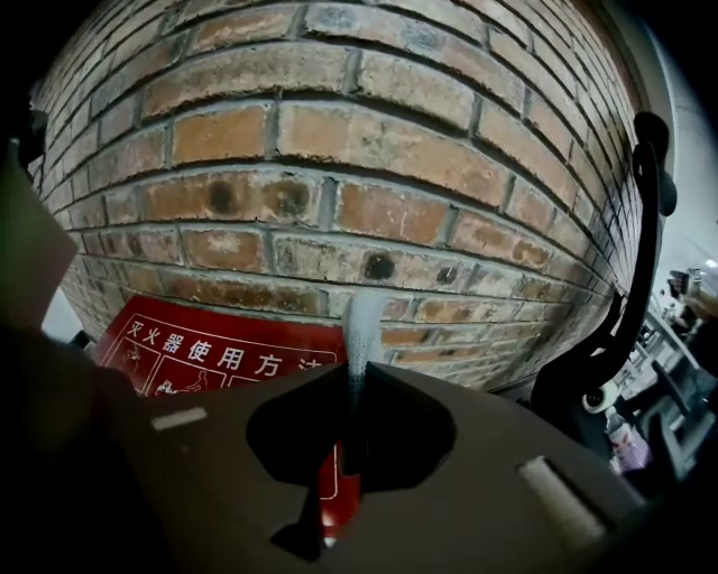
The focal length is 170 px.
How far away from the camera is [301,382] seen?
6.9 cm

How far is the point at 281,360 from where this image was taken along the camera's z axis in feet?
0.480

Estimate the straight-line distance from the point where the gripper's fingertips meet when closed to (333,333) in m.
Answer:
0.083

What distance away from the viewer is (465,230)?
0.168 metres

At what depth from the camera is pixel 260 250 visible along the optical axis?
16.3cm

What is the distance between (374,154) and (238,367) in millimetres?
227

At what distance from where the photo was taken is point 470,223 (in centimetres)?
16.4

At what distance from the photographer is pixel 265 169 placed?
0.122 metres

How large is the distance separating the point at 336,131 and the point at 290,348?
0.670 feet

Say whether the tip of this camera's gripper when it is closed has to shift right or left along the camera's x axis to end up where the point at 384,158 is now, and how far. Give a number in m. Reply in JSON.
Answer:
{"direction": "right", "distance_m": 0.029}

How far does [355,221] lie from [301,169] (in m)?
0.067

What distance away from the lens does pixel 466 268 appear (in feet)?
0.641

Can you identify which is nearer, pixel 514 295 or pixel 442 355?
pixel 514 295

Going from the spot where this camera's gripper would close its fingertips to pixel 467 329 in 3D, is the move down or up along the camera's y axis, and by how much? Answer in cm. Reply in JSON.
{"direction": "down", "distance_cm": 3.2}

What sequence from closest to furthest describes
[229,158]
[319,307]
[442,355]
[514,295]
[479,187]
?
[229,158] → [479,187] → [319,307] → [514,295] → [442,355]

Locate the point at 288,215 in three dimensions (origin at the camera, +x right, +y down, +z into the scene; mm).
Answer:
(-66, -62, 147)

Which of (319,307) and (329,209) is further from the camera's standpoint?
(319,307)

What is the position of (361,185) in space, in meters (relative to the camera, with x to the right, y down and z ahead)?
(0.002, -0.086, 0.139)

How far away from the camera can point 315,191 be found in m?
0.138

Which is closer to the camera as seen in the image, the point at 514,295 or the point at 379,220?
the point at 379,220

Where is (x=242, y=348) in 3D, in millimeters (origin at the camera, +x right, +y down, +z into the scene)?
(-117, 67, 144)

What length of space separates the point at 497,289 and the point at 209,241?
394 millimetres

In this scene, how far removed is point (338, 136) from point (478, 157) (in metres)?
0.137

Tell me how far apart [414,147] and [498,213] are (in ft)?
0.412

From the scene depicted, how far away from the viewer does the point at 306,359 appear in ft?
0.507

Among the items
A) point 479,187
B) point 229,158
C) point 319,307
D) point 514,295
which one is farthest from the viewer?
point 514,295

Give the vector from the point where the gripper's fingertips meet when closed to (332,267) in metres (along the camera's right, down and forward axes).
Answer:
(-0.022, -0.068, 0.074)
